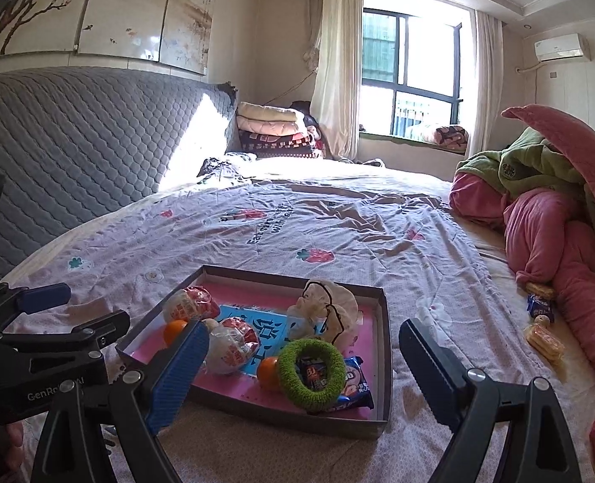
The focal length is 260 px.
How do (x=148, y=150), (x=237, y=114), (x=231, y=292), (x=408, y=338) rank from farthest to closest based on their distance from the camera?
(x=237, y=114), (x=148, y=150), (x=231, y=292), (x=408, y=338)

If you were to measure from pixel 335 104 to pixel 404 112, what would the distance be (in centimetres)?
131.2

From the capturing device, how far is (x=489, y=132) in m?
2.084

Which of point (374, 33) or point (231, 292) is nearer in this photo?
point (231, 292)

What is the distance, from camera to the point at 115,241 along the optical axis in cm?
53.3

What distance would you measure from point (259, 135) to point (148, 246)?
5.210 feet

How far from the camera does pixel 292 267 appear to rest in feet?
1.596

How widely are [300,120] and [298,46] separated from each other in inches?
50.54

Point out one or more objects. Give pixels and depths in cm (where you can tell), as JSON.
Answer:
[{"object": "white plastic bag", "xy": [330, 307], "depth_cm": 30.3}, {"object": "blue snack packet", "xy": [353, 385], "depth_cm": 21.5}, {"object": "green fuzzy ring", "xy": [311, 373]}, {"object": "shallow cardboard tray", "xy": [387, 360], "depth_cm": 24.9}]

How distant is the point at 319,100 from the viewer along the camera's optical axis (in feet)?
7.839

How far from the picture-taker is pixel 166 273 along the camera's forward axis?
0.434 meters

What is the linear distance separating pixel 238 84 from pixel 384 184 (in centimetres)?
188.6

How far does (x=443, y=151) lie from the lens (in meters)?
2.480

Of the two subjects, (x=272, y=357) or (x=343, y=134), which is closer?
(x=272, y=357)

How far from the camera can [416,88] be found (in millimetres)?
2798

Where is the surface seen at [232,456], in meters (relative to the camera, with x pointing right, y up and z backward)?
(-0.060, -0.189, -0.166)

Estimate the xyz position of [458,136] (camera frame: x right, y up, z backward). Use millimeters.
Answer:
(1813, 1220, -2354)

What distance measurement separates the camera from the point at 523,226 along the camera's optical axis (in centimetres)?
45.9
